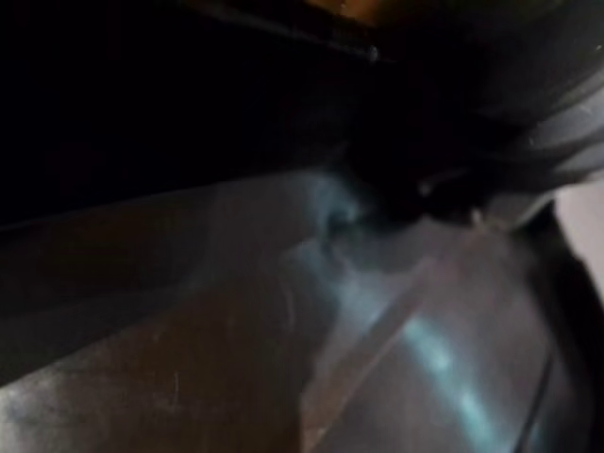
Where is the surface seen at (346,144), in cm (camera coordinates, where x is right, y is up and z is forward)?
(1.0, 2.4, 7.6)

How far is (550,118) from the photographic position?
6.8 centimetres

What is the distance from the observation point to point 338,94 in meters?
0.063

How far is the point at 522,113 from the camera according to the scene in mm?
66

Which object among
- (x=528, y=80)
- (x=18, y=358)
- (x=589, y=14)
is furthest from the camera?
(x=589, y=14)

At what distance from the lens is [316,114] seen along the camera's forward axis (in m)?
0.065

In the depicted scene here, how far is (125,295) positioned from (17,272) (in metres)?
0.014

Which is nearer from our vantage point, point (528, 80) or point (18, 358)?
point (18, 358)

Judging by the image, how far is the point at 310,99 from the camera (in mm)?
61

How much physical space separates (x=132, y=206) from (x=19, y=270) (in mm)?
18

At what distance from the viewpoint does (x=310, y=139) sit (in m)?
0.069

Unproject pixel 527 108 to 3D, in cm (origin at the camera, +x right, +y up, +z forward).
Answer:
(4.9, 2.9, 6.5)

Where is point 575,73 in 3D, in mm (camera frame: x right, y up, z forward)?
(54, 33, 58)

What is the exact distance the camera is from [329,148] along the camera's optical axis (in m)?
0.074

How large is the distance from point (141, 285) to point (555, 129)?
9.6 cm

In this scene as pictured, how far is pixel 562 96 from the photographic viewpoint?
6.2cm

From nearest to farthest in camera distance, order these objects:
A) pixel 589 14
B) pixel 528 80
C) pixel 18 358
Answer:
1. pixel 18 358
2. pixel 528 80
3. pixel 589 14

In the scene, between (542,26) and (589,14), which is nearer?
(542,26)

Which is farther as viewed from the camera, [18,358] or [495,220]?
[495,220]

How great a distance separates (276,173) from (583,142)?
0.242 ft

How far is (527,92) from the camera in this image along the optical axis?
2.43 inches

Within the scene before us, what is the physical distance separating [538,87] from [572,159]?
0.025 metres
